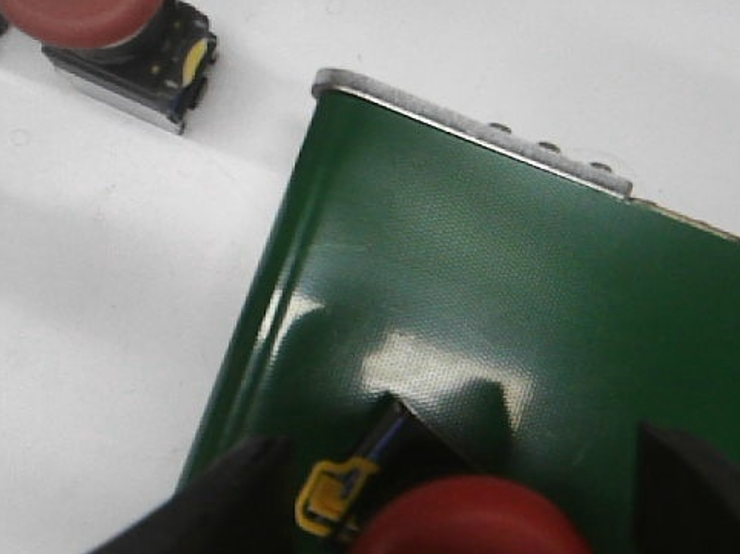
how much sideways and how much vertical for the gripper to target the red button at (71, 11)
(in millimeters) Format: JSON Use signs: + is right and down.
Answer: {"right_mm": -82, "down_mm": -74}
